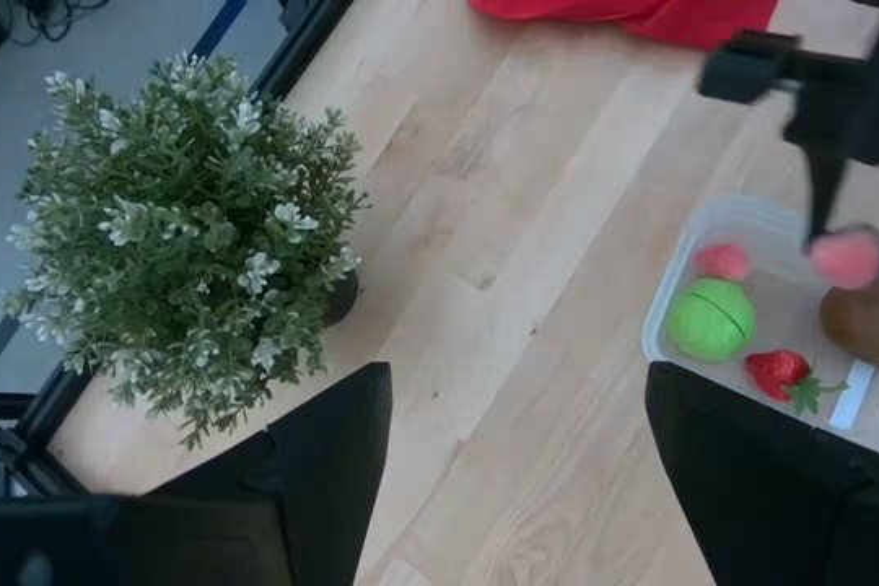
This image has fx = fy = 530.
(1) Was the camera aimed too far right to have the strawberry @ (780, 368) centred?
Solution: no
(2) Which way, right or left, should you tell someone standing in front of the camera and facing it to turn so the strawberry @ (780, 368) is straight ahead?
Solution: left
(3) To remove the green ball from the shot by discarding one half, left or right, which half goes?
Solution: right
